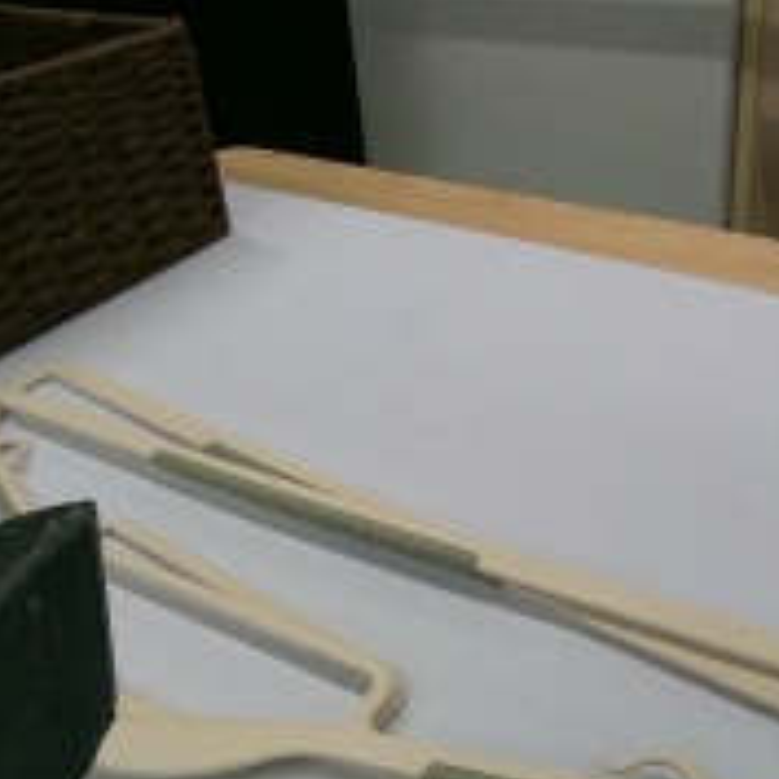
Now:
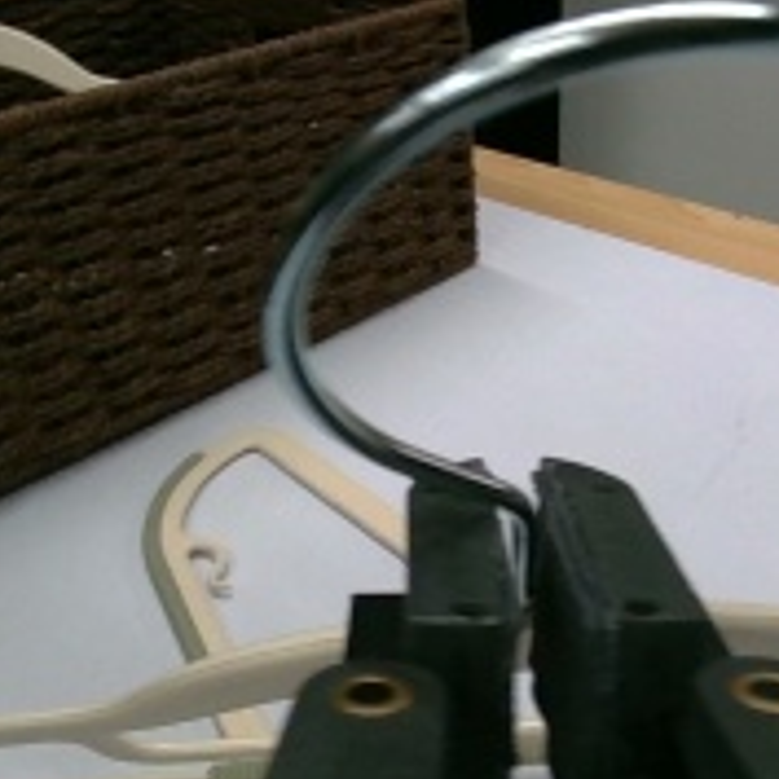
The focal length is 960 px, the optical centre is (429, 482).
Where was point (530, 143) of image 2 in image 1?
[331, 141]
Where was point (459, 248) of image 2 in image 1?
[213, 221]
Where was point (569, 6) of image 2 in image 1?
[357, 21]
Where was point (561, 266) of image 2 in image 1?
[296, 229]
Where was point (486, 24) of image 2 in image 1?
[282, 43]
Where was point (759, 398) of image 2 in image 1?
[425, 303]
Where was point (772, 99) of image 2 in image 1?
[548, 94]
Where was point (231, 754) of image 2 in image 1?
hidden
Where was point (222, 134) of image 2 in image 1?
out of view
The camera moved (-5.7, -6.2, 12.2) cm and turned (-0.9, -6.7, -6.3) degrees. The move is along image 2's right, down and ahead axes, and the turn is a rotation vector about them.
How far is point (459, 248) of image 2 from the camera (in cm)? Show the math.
Same point in image 1: (213, 221)
Lens distortion: small
Without the rotation = (213, 221) rotated by (0.9, 6.7, 6.3) degrees = (358, 194)
Shift in x = 358 − 459 = -101 px
Pixels from centre = 358 − 429 = -71 px
Depth = (focal length × move right − pixels from centre × move ahead) / shift = (960 × (-5.7) − (-71) × 12.2) / (-101) = (-5472 − (-866.2)) / (-101) = -4605.8 / (-101) = 45.6 cm
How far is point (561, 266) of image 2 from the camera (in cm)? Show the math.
Same point in image 1: (296, 229)
Lens distortion: small
Without the rotation = (296, 229) rotated by (0.9, 6.7, 6.3) degrees = (438, 208)
Shift in x = 438 − 561 = -123 px
Pixels from centre = 438 − 429 = 9 px
Depth = (focal length × move right − pixels from centre × move ahead) / shift = (960 × (-5.7) − 9 × 12.2) / (-123) = (-5472 − 109.8) / (-123) = -5581.8 / (-123) = 45.4 cm
